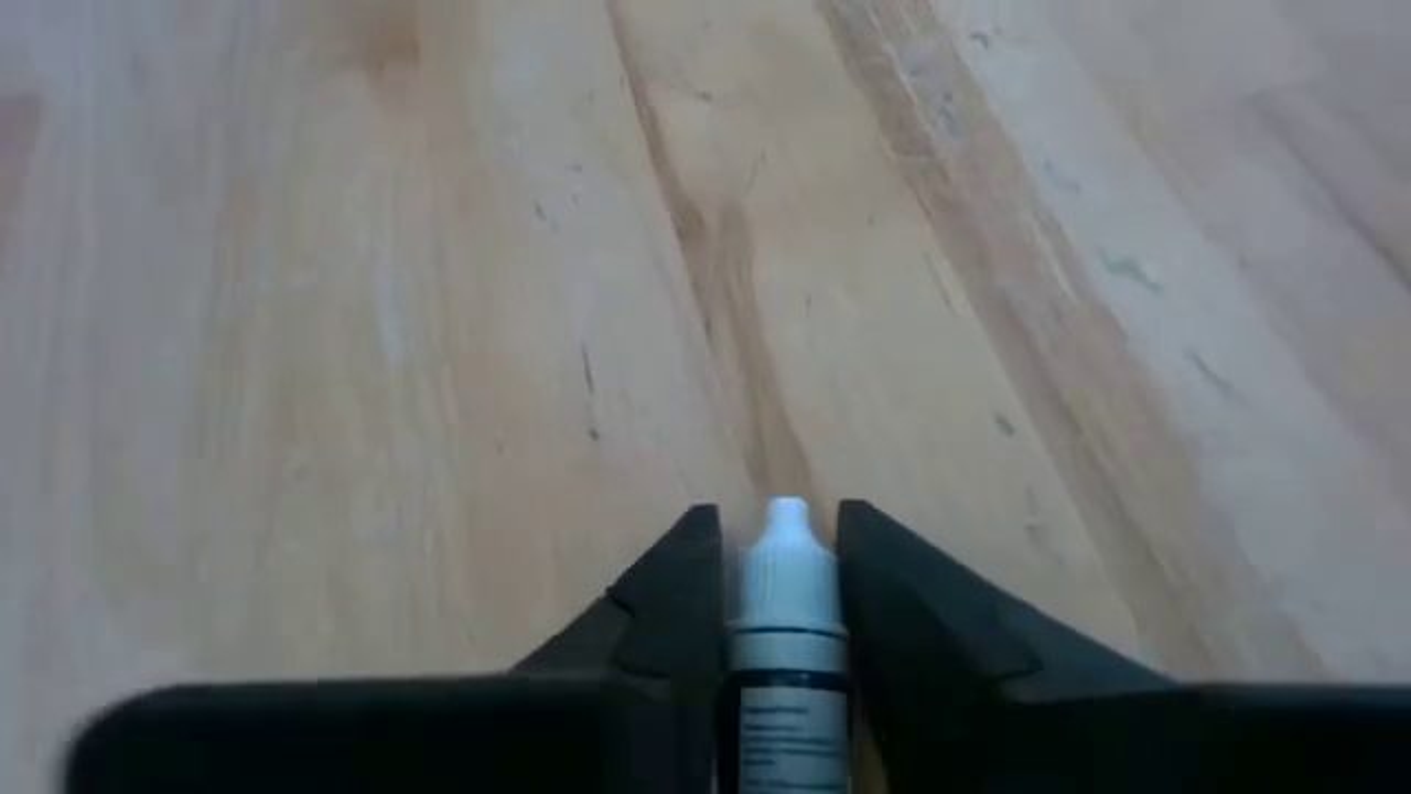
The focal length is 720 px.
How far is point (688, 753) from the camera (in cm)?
6.8
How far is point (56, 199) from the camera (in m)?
0.121
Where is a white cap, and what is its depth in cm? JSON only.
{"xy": [790, 565], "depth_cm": 8.4}
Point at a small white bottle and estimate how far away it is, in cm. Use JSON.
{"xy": [785, 737], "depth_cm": 8.0}
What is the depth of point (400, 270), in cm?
11.2
